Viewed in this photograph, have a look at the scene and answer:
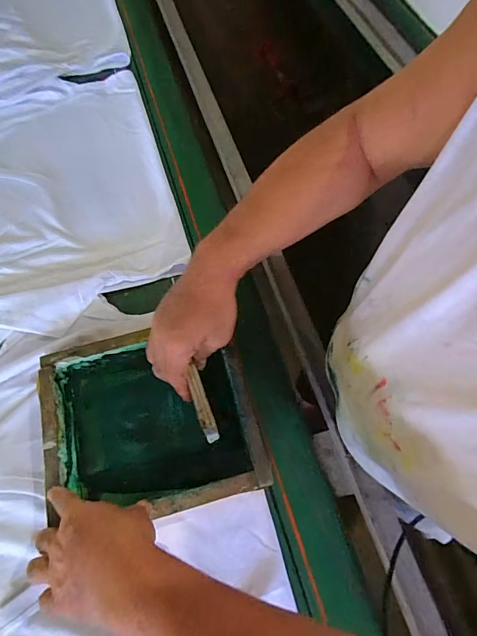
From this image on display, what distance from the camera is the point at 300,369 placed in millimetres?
583

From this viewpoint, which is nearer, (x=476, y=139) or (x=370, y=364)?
(x=476, y=139)

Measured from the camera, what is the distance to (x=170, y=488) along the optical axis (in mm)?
515

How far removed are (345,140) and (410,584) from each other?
0.49 metres

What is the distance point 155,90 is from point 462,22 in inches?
30.41

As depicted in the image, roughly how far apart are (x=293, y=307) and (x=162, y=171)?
358 mm

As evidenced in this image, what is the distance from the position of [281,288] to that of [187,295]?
0.20 metres

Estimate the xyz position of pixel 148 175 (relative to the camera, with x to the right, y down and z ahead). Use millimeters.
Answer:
(-163, -259, 706)

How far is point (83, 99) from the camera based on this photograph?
0.80 metres

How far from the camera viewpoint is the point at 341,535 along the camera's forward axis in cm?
50.5

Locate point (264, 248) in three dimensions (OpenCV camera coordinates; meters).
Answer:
(0.028, -0.077, 0.431)

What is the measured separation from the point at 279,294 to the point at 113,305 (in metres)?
0.26

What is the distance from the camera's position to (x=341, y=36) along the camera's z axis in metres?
1.12

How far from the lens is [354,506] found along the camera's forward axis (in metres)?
0.52

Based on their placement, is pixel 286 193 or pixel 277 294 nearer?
pixel 286 193

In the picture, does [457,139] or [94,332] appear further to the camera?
[94,332]

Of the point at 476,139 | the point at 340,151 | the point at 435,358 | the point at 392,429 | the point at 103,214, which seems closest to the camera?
the point at 476,139

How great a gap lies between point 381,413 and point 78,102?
83.1 centimetres

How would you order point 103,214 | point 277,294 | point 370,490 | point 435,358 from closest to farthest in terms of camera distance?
point 435,358
point 370,490
point 277,294
point 103,214

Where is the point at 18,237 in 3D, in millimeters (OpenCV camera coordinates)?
(-372, -137, 663)

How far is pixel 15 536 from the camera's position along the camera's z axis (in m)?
0.49

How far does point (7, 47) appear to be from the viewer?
2.837 ft

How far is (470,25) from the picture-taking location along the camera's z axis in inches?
10.84
